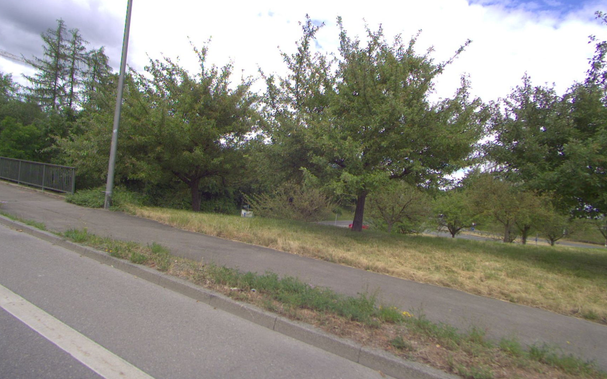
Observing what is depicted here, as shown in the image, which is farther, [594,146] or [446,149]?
[446,149]

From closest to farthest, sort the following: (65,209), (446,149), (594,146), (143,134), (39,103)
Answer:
(594,146), (65,209), (446,149), (143,134), (39,103)

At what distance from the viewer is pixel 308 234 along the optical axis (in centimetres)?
1026

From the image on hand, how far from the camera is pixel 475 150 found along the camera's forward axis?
11.7 m

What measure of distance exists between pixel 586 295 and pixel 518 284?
4.02 ft

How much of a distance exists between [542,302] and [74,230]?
8.90 metres

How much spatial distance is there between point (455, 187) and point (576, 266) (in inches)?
160

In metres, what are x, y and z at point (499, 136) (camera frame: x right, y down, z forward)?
(5.50, -1.44, 10.02)

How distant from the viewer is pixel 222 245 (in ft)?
25.7

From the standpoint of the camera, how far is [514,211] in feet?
66.3

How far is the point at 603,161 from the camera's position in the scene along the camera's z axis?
7643 millimetres

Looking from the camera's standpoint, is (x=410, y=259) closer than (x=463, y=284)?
No

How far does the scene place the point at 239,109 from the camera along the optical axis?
13.3 meters

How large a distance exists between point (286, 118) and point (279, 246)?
3874 mm

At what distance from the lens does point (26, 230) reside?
22.9ft

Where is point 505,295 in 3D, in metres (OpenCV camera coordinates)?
(3.69, 1.87, 6.49)

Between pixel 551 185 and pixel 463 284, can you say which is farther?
pixel 551 185

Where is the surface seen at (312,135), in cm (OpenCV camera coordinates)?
(23, -133, 897)

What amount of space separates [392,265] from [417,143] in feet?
13.3

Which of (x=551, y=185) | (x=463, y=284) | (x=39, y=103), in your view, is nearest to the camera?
(x=463, y=284)

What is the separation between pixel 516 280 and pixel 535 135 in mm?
4886

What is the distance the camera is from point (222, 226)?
30.8ft

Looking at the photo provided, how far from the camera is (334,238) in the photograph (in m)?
10.2
